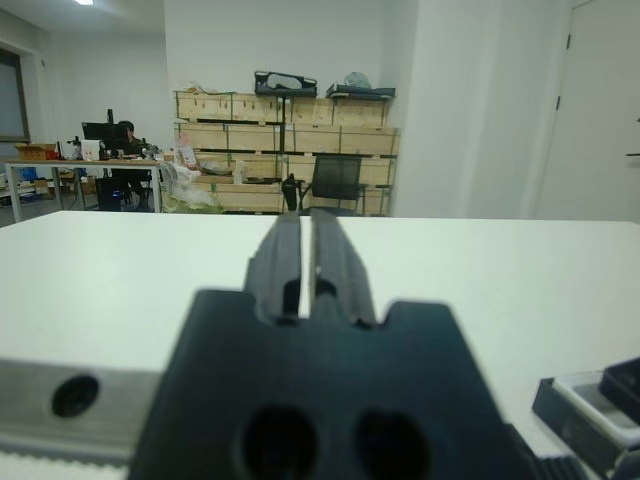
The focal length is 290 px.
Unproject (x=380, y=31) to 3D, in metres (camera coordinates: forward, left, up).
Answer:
(2.896, -0.769, 2.073)

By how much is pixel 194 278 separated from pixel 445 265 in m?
0.324

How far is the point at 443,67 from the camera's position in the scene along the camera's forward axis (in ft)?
8.453

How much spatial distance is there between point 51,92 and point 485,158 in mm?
4971

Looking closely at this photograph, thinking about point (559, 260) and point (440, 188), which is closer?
point (559, 260)

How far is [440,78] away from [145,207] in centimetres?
298.6

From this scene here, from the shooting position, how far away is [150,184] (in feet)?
9.179

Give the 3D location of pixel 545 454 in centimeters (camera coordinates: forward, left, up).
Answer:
(13.8, -11.8, -10.3)

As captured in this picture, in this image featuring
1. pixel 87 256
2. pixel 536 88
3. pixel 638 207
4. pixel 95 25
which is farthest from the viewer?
pixel 95 25

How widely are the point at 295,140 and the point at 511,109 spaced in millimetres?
2011

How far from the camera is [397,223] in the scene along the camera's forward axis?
66.2 centimetres

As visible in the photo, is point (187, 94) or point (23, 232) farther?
point (187, 94)

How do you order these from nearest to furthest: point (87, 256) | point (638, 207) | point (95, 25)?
1. point (87, 256)
2. point (638, 207)
3. point (95, 25)

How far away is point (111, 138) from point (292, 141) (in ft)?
5.380

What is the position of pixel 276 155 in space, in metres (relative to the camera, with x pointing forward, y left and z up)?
(2.830, 0.249, 0.829)

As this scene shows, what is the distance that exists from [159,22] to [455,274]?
14.088 ft

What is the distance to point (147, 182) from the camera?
111.64 inches

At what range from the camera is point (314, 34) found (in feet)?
9.408

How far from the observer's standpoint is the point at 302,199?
2721 millimetres

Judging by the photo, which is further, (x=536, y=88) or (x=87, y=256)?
(x=536, y=88)

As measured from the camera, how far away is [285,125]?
2788 millimetres

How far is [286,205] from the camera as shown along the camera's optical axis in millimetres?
2822

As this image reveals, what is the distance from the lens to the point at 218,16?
9.103 feet
